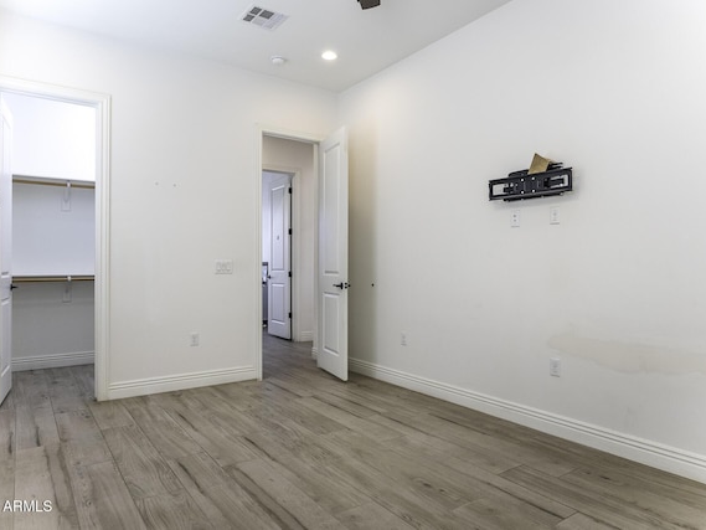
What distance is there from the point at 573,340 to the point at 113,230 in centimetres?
349

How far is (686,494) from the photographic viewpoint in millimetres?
2204

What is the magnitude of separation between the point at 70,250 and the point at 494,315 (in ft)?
14.3

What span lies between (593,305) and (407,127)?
88.6 inches

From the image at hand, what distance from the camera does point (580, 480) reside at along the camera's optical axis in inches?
92.2

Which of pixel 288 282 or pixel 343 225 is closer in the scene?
pixel 343 225

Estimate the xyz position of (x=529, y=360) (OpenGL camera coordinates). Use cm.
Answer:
(118, -64, -316)

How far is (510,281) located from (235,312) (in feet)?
8.13

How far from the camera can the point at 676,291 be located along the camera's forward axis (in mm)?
2440

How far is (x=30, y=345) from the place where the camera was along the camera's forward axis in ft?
15.9

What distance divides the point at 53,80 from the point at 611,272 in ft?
13.5

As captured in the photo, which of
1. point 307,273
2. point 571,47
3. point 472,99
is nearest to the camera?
point 571,47

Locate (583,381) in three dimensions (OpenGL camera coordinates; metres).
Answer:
(1.39, -0.70, -2.83)

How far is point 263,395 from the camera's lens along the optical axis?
13.0ft

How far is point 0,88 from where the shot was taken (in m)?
3.45

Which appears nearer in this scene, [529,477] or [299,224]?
[529,477]

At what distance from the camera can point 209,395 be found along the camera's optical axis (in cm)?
396

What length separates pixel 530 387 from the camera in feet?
10.3

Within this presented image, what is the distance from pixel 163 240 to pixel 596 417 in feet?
11.4

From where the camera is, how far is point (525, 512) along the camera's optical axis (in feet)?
6.73

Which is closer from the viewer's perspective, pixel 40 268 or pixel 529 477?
pixel 529 477

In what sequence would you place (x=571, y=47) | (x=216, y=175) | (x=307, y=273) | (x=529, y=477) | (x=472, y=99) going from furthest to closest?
(x=307, y=273) > (x=216, y=175) > (x=472, y=99) > (x=571, y=47) > (x=529, y=477)

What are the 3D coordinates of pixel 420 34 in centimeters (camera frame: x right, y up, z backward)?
(53, 183, -376)
